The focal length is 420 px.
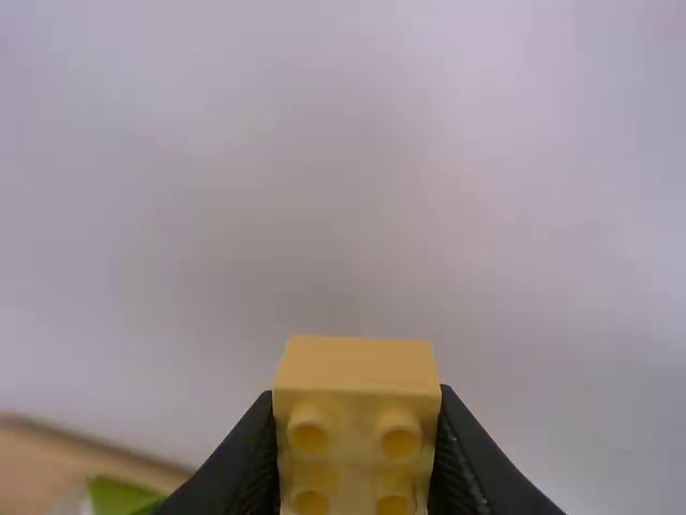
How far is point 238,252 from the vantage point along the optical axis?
17.5 cm

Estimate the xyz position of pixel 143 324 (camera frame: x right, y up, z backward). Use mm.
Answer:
(-97, -29, -192)

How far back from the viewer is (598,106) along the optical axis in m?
0.142

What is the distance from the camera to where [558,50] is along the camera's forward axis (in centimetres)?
13.7

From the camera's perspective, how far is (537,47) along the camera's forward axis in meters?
0.137

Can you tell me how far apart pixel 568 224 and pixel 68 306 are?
0.220 m

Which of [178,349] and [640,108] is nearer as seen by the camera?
[640,108]

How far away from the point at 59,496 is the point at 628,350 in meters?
0.300

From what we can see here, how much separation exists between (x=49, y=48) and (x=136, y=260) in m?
0.084

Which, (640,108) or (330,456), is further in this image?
(640,108)

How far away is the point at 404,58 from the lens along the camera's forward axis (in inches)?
5.61

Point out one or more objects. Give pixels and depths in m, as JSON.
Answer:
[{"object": "yellow block", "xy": [358, 370], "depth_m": 0.088}]

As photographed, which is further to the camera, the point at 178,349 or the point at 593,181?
the point at 178,349

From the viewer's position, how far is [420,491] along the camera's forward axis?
87 mm

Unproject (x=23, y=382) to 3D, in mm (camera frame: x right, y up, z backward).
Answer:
(-169, -62, -213)

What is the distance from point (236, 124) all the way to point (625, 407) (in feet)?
0.667

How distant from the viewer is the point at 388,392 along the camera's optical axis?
82 millimetres

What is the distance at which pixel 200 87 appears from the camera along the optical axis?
152 millimetres
